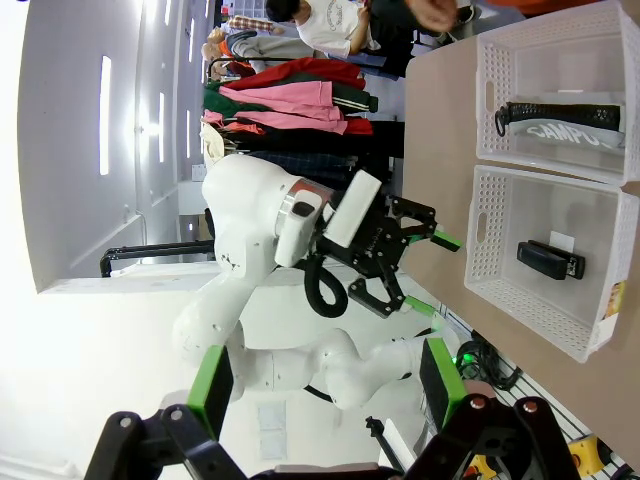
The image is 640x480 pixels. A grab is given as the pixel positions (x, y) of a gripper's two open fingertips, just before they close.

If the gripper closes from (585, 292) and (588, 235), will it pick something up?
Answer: No

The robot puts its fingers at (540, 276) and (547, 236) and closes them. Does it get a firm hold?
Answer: Yes

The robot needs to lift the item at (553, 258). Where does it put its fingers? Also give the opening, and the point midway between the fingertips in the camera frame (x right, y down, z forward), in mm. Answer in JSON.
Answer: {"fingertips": [[549, 280], [556, 239]], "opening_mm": 62, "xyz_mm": [336, 22, 453]}

